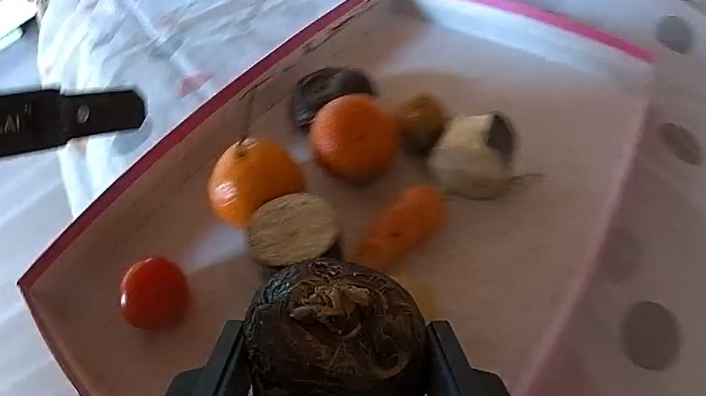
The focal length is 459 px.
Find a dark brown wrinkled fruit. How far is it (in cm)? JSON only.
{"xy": [335, 355], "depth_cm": 9.9}
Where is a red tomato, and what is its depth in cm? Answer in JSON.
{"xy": [154, 291], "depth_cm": 16.5}
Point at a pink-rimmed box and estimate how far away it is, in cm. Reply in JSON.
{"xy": [503, 11], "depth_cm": 25.1}
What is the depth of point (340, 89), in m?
0.22
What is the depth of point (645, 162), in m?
0.20
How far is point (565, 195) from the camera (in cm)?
18.8
